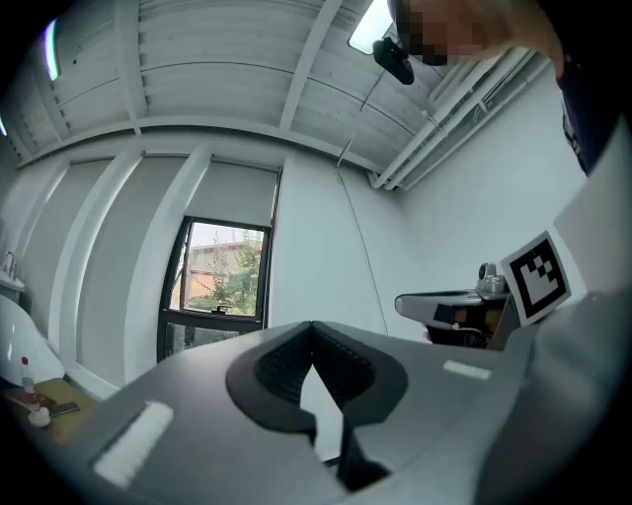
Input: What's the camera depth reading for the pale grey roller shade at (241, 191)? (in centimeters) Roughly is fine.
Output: 123
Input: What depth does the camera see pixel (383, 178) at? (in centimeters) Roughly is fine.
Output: 156
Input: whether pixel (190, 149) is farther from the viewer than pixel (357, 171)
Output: no
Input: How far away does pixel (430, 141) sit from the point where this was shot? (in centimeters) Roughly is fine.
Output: 112
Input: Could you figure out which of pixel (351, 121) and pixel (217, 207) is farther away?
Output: pixel (351, 121)
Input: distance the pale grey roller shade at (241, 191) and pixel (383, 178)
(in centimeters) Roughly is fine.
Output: 155
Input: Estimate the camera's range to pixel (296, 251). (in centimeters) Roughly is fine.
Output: 97
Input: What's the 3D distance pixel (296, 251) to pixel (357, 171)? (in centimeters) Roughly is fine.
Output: 146
